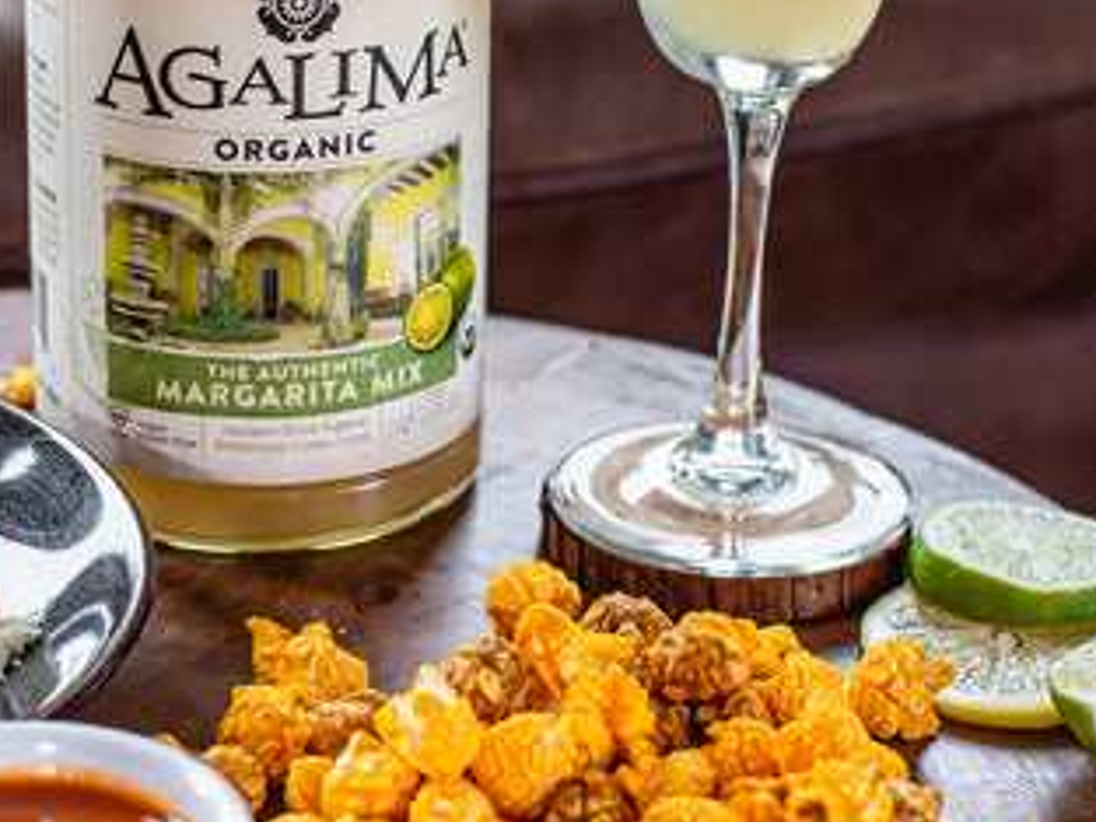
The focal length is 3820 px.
depth order point (519, 383) vs the glass bottle located at (257, 15) - farther = point (519, 383)
depth order the wooden coaster located at (723, 585) vs point (505, 358) - farther = point (505, 358)
direct distance the wooden coaster located at (723, 585)–the glass bottle located at (257, 15) = 6.1 in
3D distance between point (505, 358) and point (540, 411) = 1.2 in
camera range to point (639, 533) = 32.1 in
